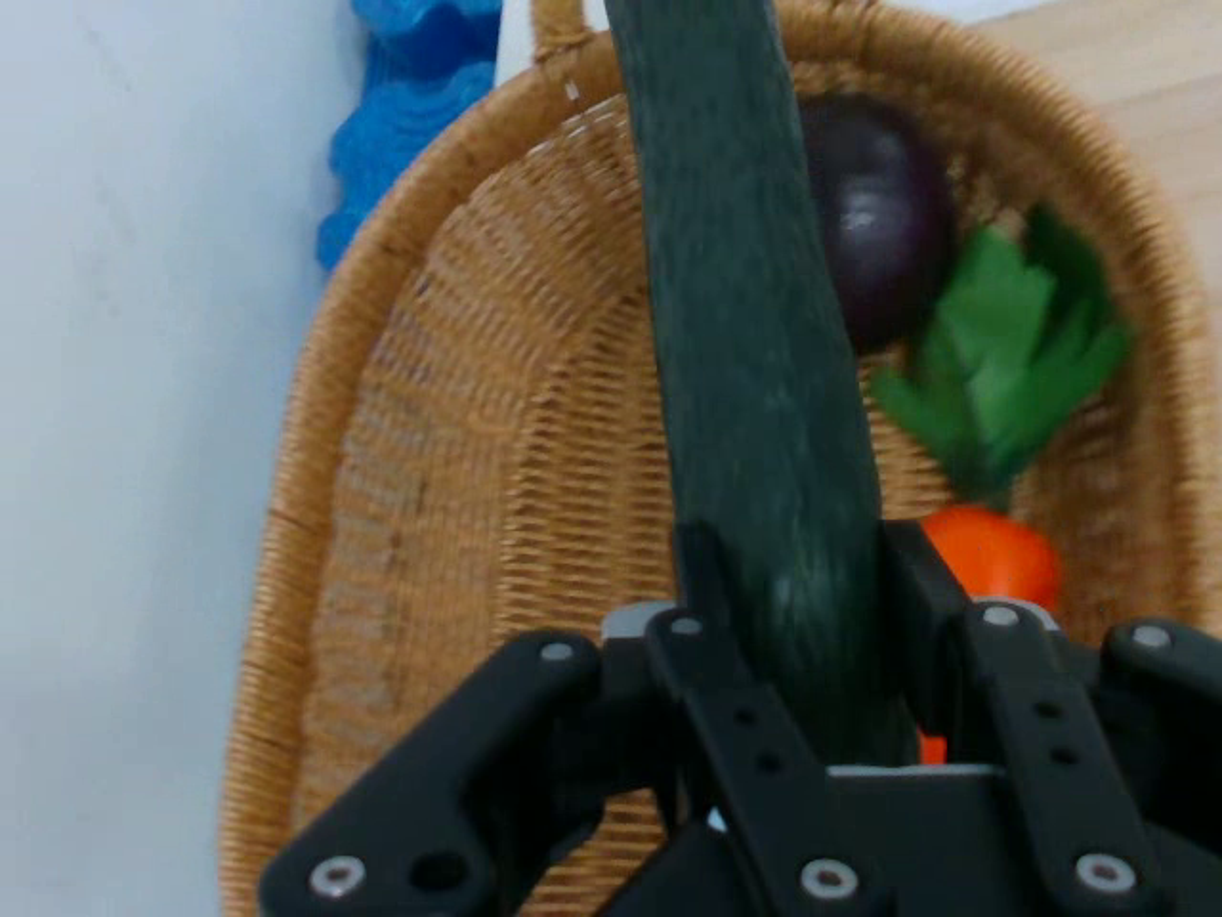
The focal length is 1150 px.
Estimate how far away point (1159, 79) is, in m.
0.38
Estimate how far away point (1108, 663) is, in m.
0.15
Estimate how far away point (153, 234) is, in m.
0.50
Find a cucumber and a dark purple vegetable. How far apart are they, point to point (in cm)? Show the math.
Cucumber: pixel (774, 469), depth ~ 18.2 cm
Dark purple vegetable: pixel (881, 182), depth ~ 32.8 cm
Offset in the image plane ~ 9.4 cm
Depth offset = 32.8 - 18.2 = 14.6 cm
Straight-line distance = sqrt(offset in the image plane**2 + depth offset**2) = sqrt(9.4**2 + 14.6**2) = 17.4 cm
